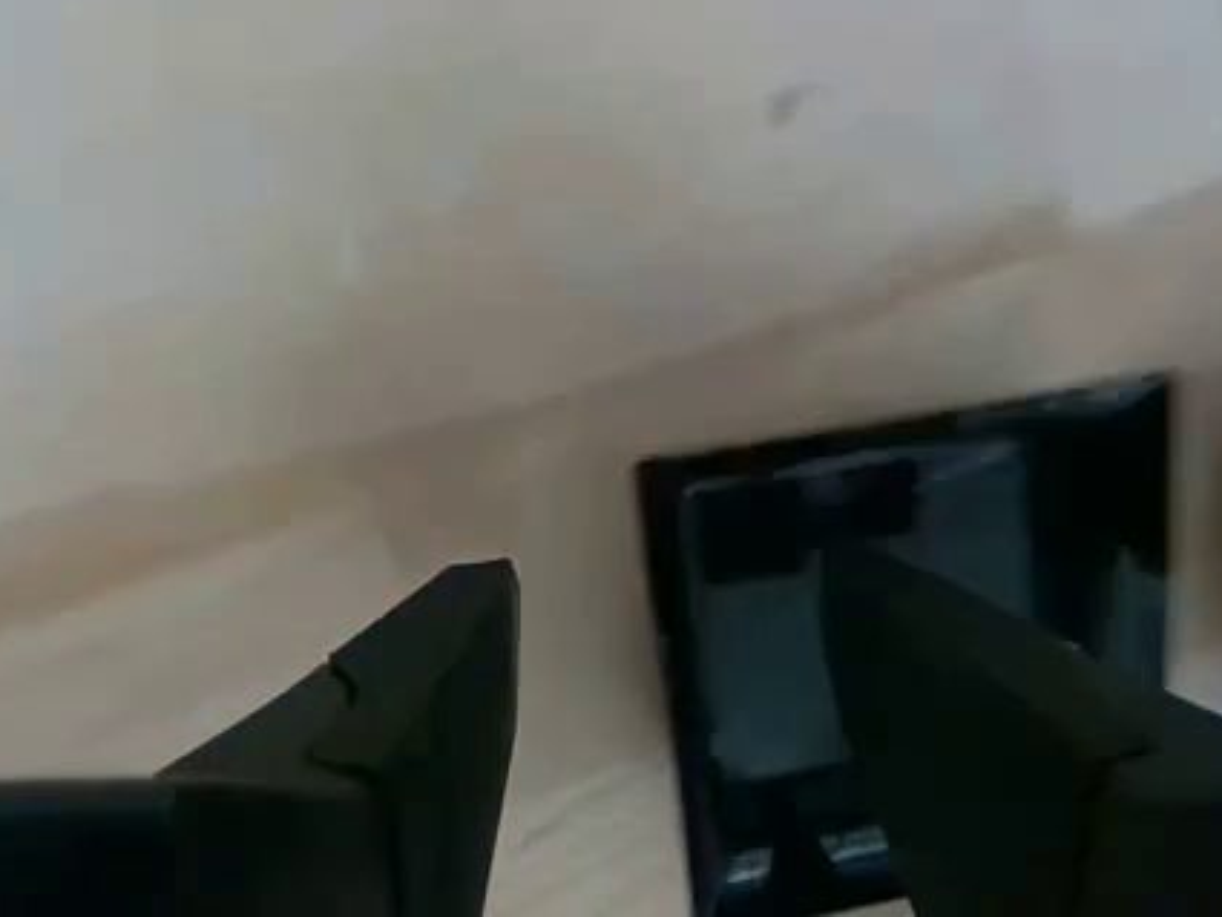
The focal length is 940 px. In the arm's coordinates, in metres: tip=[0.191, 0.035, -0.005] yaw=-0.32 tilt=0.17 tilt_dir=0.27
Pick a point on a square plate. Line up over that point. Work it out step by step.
Square plate: at (763, 659)
Going straight down, the gripper lands at: (649, 551)
Gap right in the image ≈ 0.015 m
Gap up in the image ≈ -0.016 m
Image right, in the arm's axes = (cos(yaw), sin(yaw)) = (cos(-0.32), sin(-0.32)) = (0.949, -0.315)
Image up, in the arm's axes = (-sin(yaw), cos(yaw)) = (0.315, 0.949)
Move = gap right * image right + gap up * image up = 0.015 * (0.949, -0.315) + (-0.016) * (0.315, 0.949) = (0.009, -0.020) m
Goal = tip + move = (0.191, 0.035) + (0.009, -0.020) = (0.200, 0.015) m
Distance to move = sqrt(0.009^2 + (-0.020)^2) = 0.022 m
Lined up already (within 0.02 m)? 0.022 >= 0.02, so no
